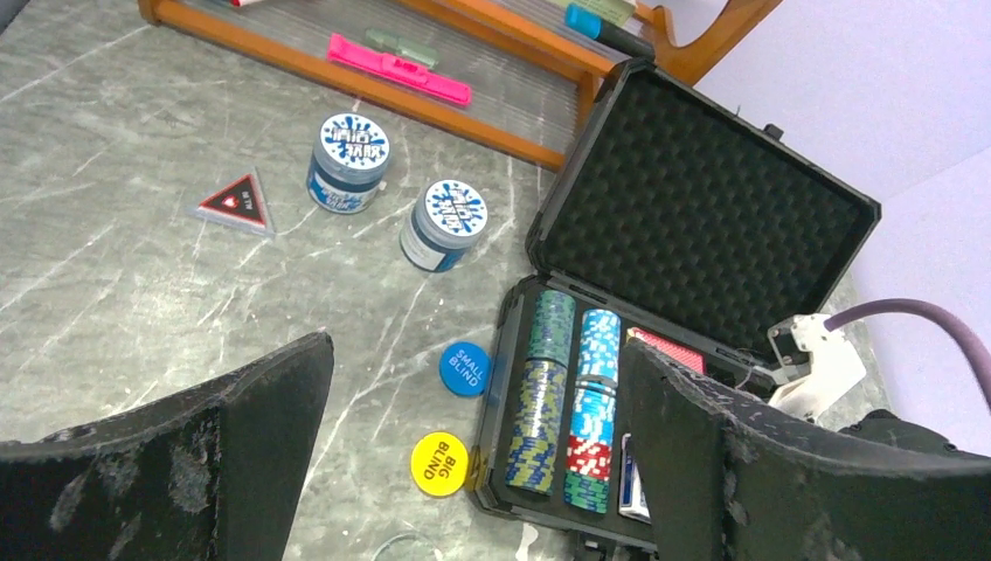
depth at the yellow Big Blind button (centimetres):
41.6
width of the yellow Big Blind button in scene (centimetres):
4.8
the triangular marker range from camera (centimetres):
42.5
